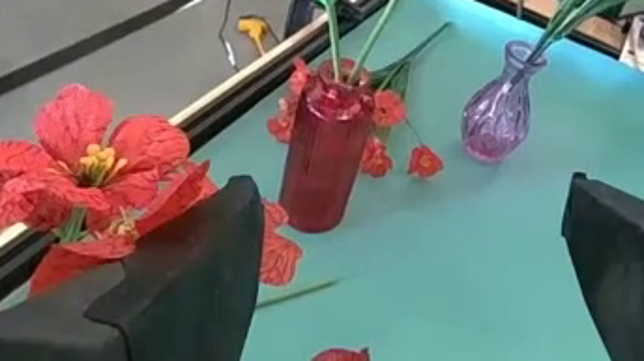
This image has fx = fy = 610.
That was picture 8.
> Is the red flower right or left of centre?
Right
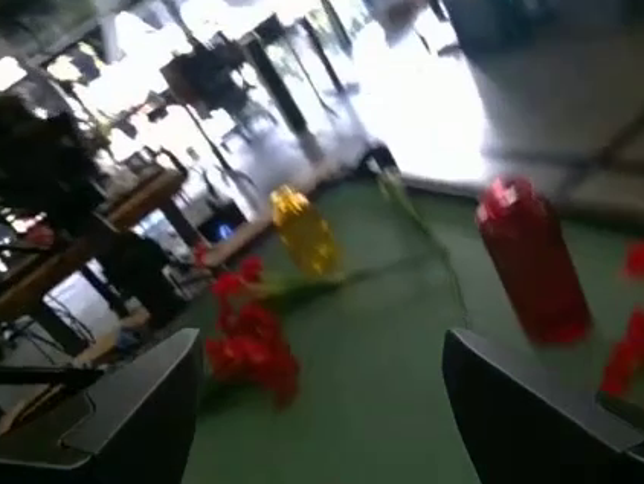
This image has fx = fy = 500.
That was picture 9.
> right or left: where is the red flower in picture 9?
Right
